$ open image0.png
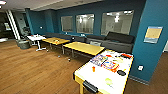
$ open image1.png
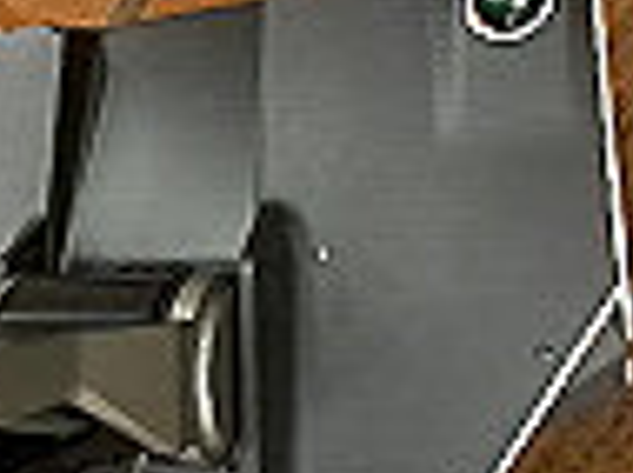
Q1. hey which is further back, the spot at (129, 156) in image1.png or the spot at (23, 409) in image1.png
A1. The spot at (129, 156) in image1.png.

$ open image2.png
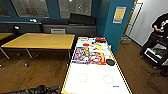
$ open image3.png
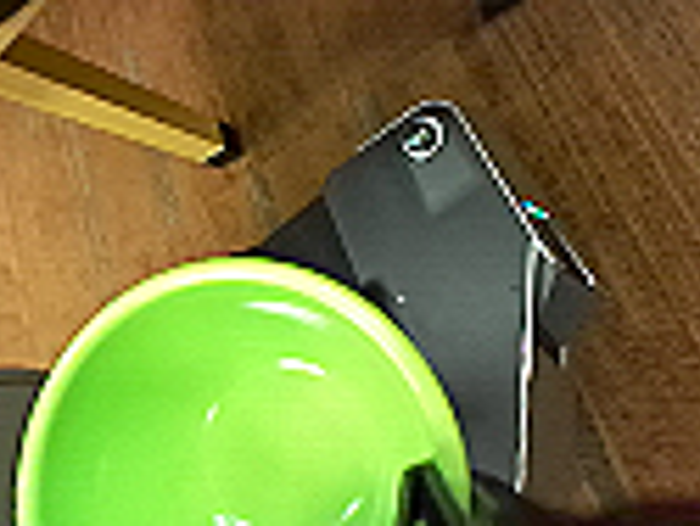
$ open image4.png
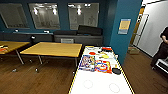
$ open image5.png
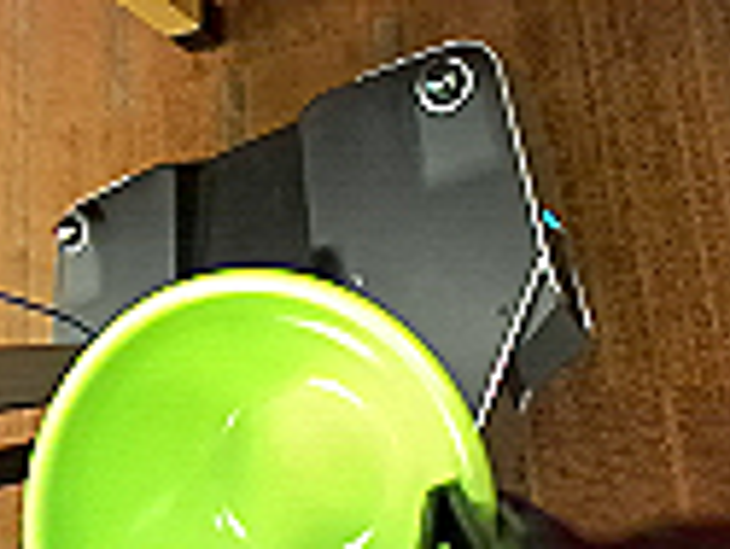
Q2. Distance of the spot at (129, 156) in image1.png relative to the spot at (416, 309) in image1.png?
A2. 28.4 cm.

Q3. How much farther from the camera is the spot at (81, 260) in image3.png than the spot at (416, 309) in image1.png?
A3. 110.6 cm.

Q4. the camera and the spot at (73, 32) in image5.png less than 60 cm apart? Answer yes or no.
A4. No.

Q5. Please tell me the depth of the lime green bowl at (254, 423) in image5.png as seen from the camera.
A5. 18.1 cm.

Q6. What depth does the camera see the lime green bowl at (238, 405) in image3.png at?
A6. 18.7 cm.

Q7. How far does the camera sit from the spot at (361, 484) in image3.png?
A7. 16.6 cm.

